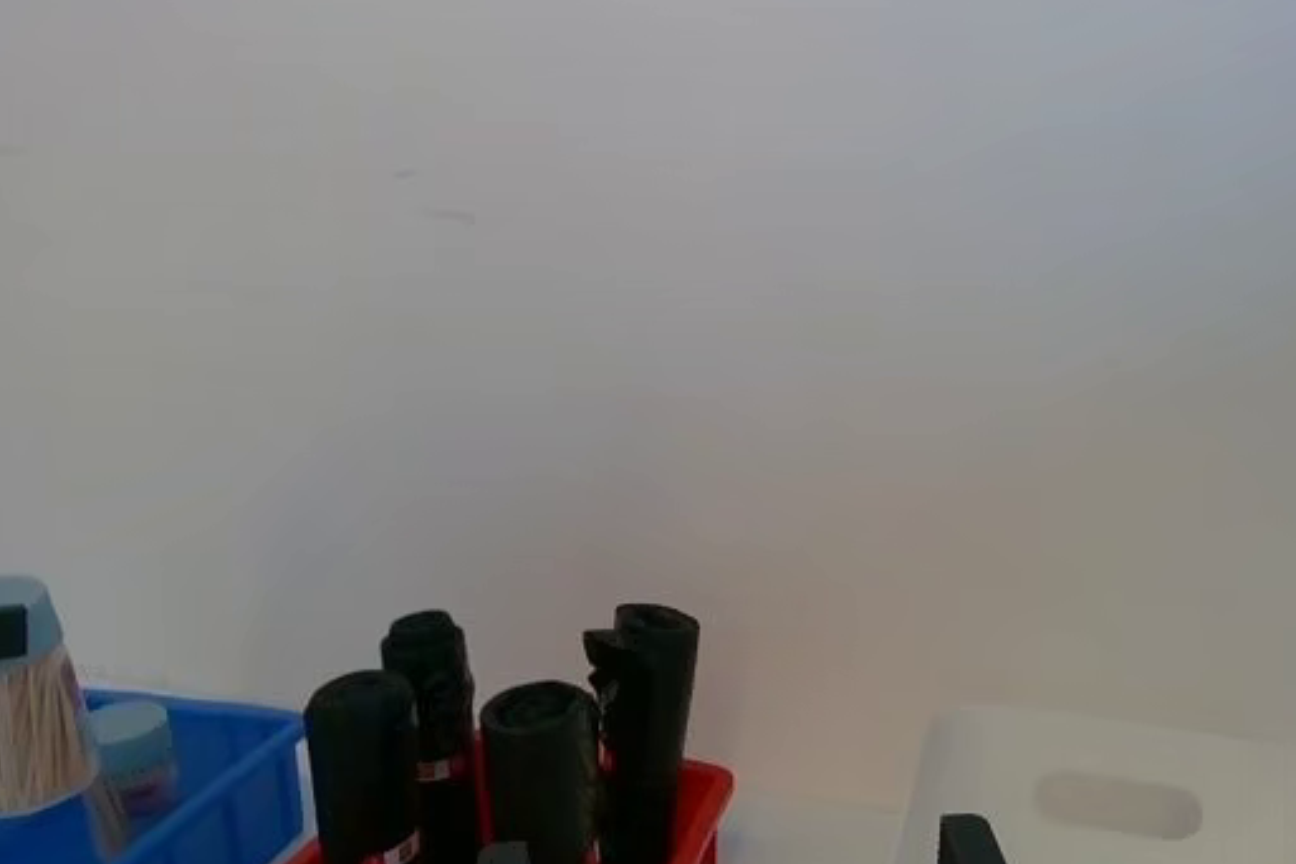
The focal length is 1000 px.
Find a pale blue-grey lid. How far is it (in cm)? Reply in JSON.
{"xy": [130, 731], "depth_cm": 52.4}
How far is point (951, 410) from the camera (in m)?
0.518
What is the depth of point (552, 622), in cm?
64.0
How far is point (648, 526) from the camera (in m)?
0.596
